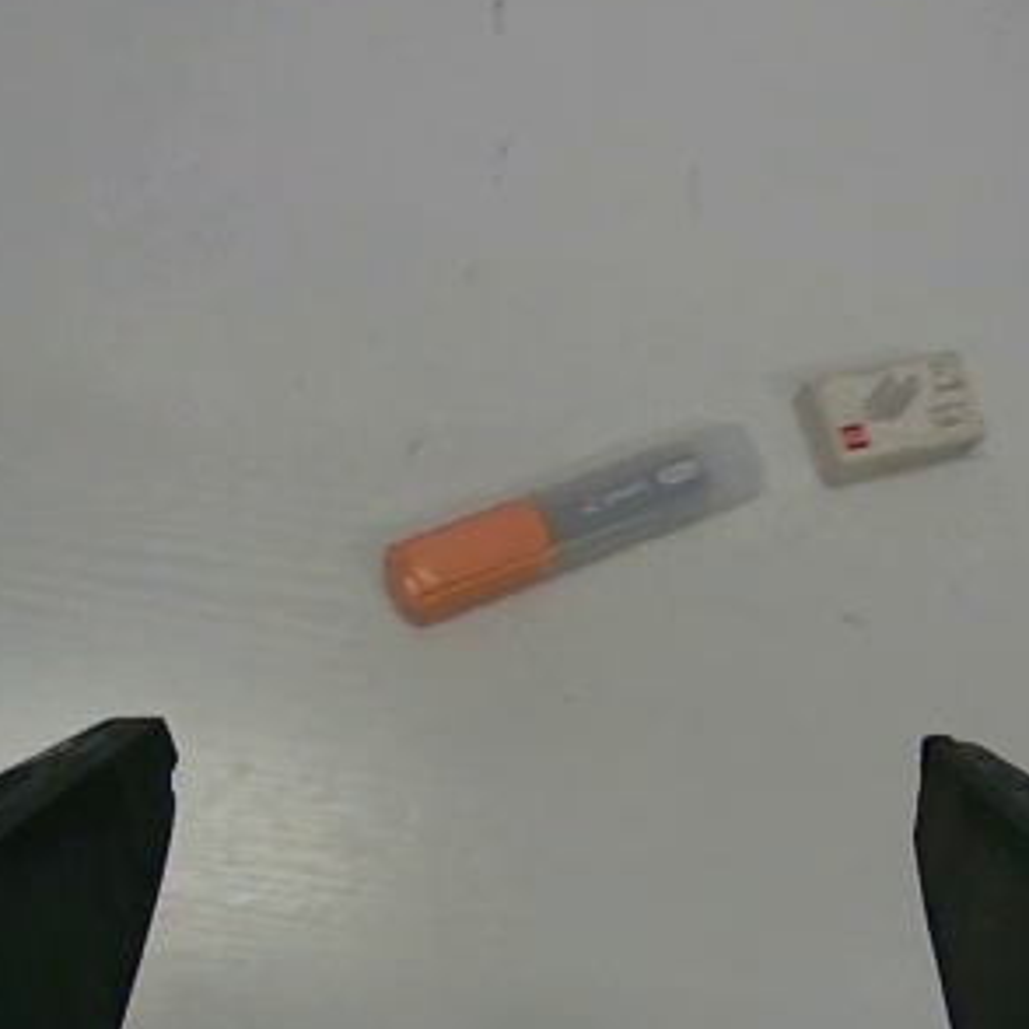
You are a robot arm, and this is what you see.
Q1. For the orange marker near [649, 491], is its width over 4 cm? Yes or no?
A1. No.

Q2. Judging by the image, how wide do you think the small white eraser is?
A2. roughly 3.2 cm

